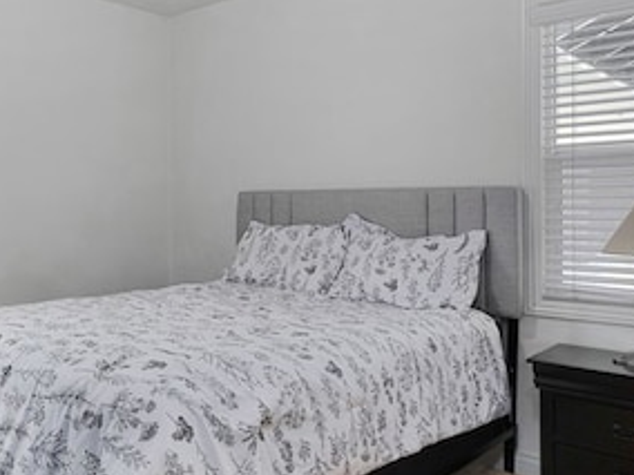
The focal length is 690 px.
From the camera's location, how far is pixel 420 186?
12.0 feet

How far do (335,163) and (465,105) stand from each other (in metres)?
0.77

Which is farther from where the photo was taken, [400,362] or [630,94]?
[630,94]

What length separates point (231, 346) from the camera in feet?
7.17

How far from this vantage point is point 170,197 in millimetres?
4690

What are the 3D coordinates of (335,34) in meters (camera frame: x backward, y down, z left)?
(-3.90, -1.13, -0.08)

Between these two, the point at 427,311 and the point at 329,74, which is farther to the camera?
the point at 329,74

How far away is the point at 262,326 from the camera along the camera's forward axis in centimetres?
257

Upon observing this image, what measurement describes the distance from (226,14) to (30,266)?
6.62ft

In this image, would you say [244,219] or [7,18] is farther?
[244,219]

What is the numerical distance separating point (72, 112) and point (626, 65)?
9.24 ft

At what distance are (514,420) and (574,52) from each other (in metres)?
1.64

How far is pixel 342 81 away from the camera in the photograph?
3891 mm

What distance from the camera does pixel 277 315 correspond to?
9.30ft

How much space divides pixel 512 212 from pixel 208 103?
81.9 inches

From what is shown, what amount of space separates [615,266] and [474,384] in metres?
0.81

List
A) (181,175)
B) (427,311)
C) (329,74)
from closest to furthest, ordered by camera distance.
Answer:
1. (427,311)
2. (329,74)
3. (181,175)

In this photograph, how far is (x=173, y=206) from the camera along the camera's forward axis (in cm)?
470

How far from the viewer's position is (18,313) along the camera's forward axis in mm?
2537

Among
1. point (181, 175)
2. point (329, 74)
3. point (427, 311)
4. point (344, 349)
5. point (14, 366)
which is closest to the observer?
point (14, 366)

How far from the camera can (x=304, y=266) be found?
11.9 feet

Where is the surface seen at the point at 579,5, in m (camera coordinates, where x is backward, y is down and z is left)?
(-3.20, -1.00, -1.07)

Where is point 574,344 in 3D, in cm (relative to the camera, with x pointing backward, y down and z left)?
(-328, 45, -105)
